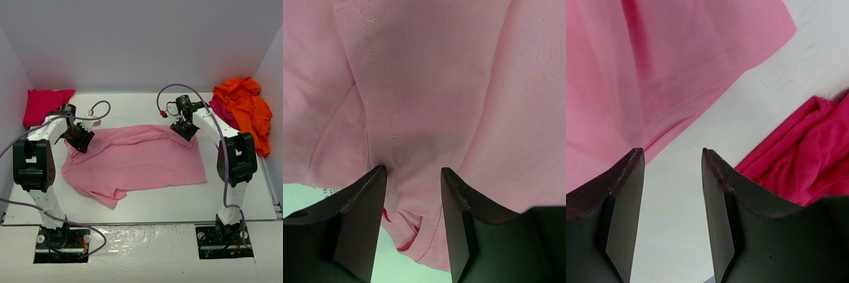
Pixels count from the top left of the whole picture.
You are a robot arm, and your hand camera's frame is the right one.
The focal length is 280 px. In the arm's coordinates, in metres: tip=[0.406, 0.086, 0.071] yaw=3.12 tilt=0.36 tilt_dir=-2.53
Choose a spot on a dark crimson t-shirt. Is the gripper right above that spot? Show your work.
Dark crimson t-shirt: pixel (830, 150)
Spot straight below the gripper: (646, 92)
Error right in the picture ~ 0.174 m
Error up in the picture ~ -0.090 m
Picture right, in the arm's axes = (cos(yaw), sin(yaw)) = (cos(3.12), sin(3.12)) = (-1.000, 0.022)
Picture up, in the arm's axes = (-sin(yaw), cos(yaw)) = (-0.022, -1.000)
Move = error right * picture right + error up * picture up = 0.174 * (-1.000, 0.022) + (-0.090) * (-0.022, -1.000) = (-0.172, 0.094) m
Target = tip + move = (0.406, 0.086) + (-0.172, 0.094) = (0.234, 0.180) m
Length of the move = sqrt((-0.172)**2 + 0.094**2) = 0.196 m
Lined up (within 0.02 m)? 0.196 >= 0.02, so no
